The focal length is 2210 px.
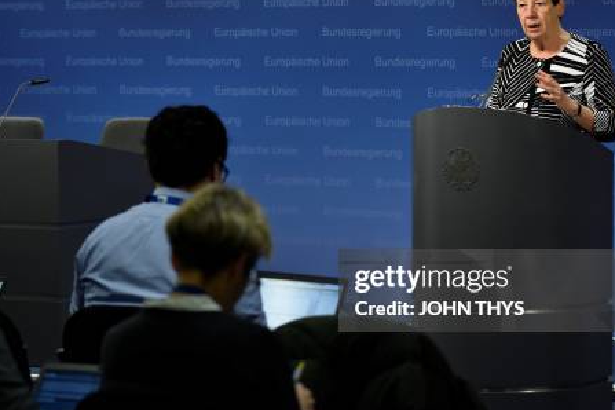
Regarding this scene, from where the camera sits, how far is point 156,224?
5.15 meters

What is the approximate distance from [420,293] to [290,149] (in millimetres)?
7833

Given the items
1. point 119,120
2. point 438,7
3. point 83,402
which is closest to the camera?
point 83,402

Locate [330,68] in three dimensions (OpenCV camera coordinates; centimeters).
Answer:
(15, -91, 1463)

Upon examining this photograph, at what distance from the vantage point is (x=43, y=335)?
8475 mm

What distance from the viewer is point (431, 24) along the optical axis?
46.6 ft

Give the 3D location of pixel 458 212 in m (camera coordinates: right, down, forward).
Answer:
(0.48, 0.02, 7.02)

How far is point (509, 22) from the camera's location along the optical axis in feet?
45.6

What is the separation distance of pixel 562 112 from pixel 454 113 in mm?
489

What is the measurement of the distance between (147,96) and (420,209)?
837 cm

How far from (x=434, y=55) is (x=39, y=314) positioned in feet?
20.0

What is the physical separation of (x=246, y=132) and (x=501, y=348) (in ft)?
26.5

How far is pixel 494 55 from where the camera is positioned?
45.8ft

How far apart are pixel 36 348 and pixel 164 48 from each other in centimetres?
706

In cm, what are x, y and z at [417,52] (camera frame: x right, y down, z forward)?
(71, -98, 1429)

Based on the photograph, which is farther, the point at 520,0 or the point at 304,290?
the point at 520,0

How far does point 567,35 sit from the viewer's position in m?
7.47

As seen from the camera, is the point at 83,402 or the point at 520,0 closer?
the point at 83,402

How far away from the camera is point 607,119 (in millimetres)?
7137

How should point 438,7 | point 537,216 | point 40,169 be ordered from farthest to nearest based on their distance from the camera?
point 438,7 → point 40,169 → point 537,216

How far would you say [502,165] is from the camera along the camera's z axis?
22.8 ft

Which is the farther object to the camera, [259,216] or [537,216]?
[537,216]

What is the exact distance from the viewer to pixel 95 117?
15.6 meters
